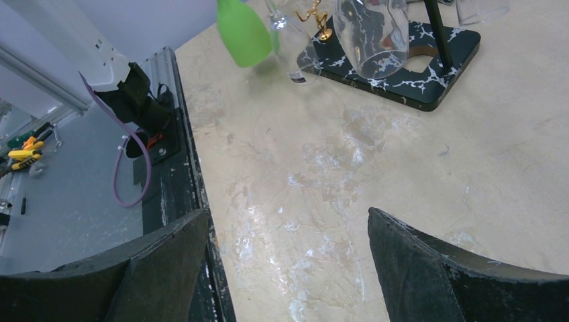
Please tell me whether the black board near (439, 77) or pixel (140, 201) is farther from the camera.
Pixel (140, 201)
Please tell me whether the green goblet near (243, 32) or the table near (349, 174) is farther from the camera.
The green goblet
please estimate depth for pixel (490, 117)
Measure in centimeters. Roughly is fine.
About 36 cm
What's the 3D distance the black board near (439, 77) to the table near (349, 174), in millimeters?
About 183 mm
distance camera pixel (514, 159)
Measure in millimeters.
About 331 mm
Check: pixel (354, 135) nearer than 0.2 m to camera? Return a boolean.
False
